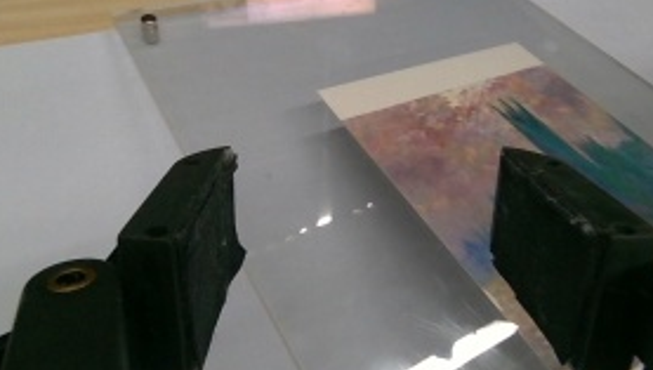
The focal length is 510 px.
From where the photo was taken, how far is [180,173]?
0.090 meters

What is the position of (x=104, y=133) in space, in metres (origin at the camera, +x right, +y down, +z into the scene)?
(-0.097, -0.023, 0.225)

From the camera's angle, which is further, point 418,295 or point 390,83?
point 390,83

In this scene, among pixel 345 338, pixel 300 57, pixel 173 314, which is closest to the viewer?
pixel 173 314

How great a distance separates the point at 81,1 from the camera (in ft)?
0.956

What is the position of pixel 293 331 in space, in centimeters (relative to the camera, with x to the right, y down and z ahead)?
(-1.1, 5.0, 17.5)

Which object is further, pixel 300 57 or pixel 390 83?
pixel 300 57

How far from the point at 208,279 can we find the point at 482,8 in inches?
11.50

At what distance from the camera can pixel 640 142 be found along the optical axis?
23.9 centimetres

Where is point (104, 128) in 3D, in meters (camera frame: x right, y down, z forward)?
(-0.098, -0.025, 0.226)

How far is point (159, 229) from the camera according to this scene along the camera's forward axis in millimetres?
72

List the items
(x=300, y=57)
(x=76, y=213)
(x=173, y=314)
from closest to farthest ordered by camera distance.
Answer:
(x=173, y=314) < (x=76, y=213) < (x=300, y=57)

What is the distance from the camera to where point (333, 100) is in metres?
0.230

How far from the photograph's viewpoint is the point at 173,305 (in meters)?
0.072

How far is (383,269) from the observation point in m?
0.188

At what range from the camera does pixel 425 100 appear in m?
0.238

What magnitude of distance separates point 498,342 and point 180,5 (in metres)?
0.233

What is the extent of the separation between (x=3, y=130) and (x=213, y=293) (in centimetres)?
17.7

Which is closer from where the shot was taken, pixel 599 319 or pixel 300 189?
pixel 599 319

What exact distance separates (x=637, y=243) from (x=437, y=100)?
173mm

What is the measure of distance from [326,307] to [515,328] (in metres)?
0.064

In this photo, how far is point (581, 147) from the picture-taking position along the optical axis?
0.755 feet

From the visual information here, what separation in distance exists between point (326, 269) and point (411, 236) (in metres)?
0.036
